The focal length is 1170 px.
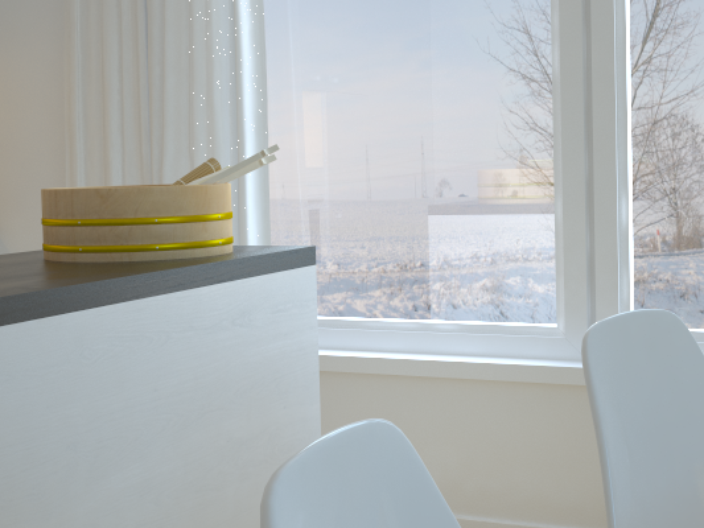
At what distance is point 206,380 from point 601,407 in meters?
0.80

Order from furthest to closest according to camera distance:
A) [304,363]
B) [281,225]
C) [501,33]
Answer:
[281,225] > [501,33] > [304,363]

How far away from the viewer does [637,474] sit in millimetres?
1567

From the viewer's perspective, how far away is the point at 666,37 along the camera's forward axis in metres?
3.20

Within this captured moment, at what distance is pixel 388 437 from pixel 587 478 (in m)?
2.41

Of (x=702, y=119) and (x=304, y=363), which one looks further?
(x=702, y=119)

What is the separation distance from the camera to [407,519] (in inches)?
40.0

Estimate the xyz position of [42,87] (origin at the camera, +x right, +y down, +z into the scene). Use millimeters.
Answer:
(-1063, -607, 3980)

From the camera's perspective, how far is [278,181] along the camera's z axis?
374 centimetres

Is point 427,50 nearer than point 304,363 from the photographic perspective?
No

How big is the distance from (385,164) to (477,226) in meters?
0.35

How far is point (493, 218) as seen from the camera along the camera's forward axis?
136 inches

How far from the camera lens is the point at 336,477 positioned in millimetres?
923

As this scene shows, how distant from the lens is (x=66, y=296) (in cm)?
170

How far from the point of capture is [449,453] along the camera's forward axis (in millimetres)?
3471

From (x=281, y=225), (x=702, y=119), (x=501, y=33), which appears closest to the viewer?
(x=702, y=119)

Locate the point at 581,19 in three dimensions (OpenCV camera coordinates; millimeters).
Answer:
(640, -684, 3259)

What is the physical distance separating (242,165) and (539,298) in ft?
4.59

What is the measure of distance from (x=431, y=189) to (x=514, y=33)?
1.70 ft

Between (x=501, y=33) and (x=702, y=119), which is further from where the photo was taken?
(x=501, y=33)

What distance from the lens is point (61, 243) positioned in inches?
86.4

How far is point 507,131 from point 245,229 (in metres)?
0.85

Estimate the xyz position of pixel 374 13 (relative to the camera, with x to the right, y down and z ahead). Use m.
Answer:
(0.07, -0.76, 3.55)
